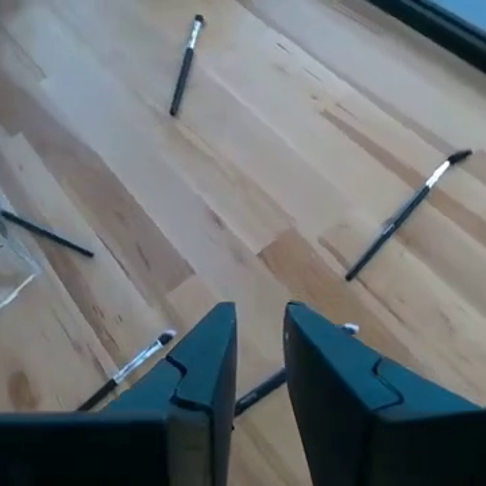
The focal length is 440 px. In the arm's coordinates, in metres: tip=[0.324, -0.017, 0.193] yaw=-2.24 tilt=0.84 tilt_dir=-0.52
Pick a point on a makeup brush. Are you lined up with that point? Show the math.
Makeup brush: pixel (164, 336)
Spot straight below the gripper: (293, 409)
Error right in the image ≈ -0.090 m
Error up in the image ≈ 0.050 m
Image right, in the arm's axes = (cos(yaw), sin(yaw)) = (cos(-2.24), sin(-2.24)) = (-0.620, -0.784)
Image up, in the arm's axes = (-sin(yaw), cos(yaw)) = (0.784, -0.620)
Move = error right · image right + error up · image up = -0.090 · (-0.620, -0.784) + 0.050 · (0.784, -0.620) = (0.095, 0.040) m
Target = tip + move = (0.324, -0.017) + (0.095, 0.040) = (0.419, 0.023) m
Distance to move = √(0.095² + 0.040²) = 0.103 m
Lined up (within 0.02 m)? 0.103 ≥ 0.02, so no
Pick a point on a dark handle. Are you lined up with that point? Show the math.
Dark handle: pixel (191, 51)
Spot straight below the gripper: (293, 409)
Error right in the image ≈ -0.079 m
Error up in the image ≈ 0.339 m
Image right, in the arm's axes = (cos(yaw), sin(yaw)) = (cos(-2.24), sin(-2.24)) = (-0.620, -0.784)
Image up, in the arm's axes = (-sin(yaw), cos(yaw)) = (0.784, -0.620)
Move = error right · image right + error up · image up = -0.079 · (-0.620, -0.784) + 0.339 · (0.784, -0.620) = (0.315, -0.148) m
Target = tip + move = (0.324, -0.017) + (0.315, -0.148) = (0.639, -0.165) m
Distance to move = √(0.315² + (-0.148)²) = 0.348 m
Lined up (within 0.02 m)? 0.348 ≥ 0.02, so no
